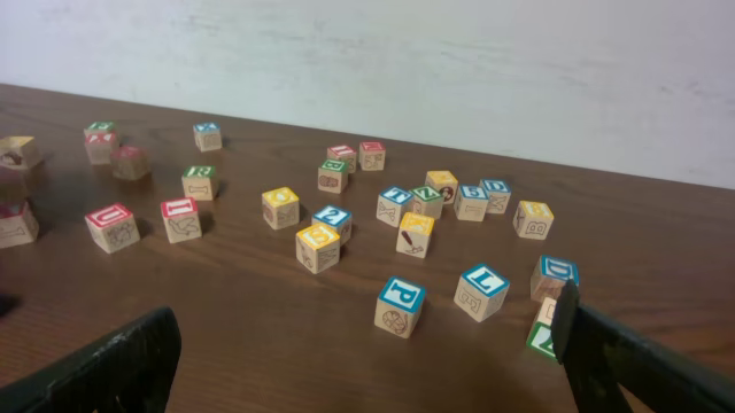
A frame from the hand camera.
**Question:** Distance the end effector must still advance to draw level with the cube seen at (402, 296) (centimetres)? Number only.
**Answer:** 16

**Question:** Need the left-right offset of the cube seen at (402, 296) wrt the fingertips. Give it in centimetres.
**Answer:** 3 right

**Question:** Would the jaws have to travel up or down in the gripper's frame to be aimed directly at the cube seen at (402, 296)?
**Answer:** down

